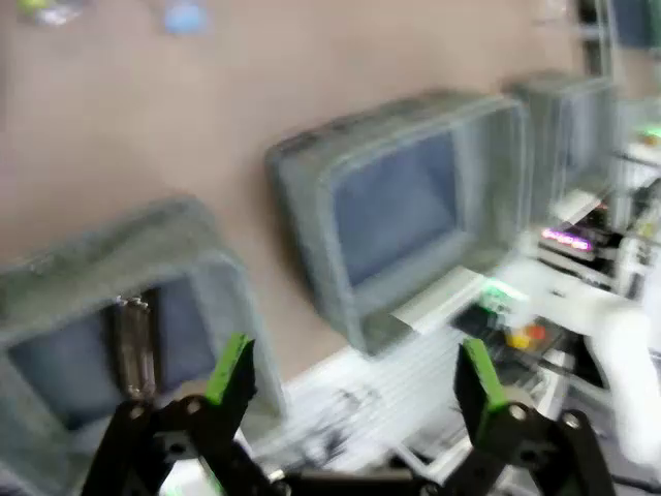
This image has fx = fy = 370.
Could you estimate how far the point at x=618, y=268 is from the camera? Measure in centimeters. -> 150.5 cm
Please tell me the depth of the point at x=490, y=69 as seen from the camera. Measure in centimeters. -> 47.1 cm
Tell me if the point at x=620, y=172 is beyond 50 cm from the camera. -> yes
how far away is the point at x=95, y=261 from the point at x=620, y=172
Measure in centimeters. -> 186.1 cm
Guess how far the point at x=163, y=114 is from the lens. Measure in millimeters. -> 289 mm
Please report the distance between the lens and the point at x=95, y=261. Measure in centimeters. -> 26.4 cm
